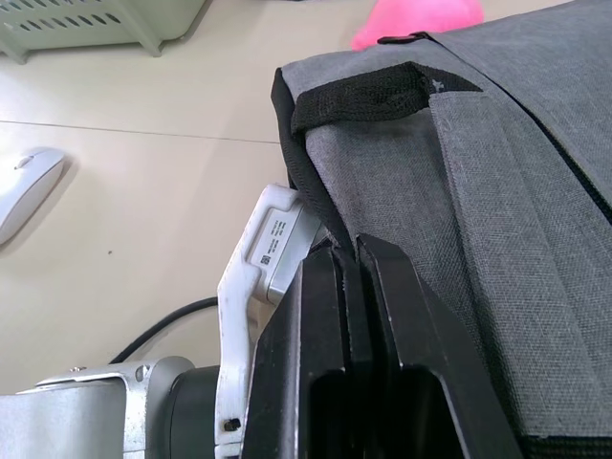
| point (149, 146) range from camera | 13 inches. |
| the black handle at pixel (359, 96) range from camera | 5 inches. |
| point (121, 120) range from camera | 14 inches. |
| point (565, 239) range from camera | 4 inches. |
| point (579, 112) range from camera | 5 inches. |
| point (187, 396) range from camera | 5 inches. |
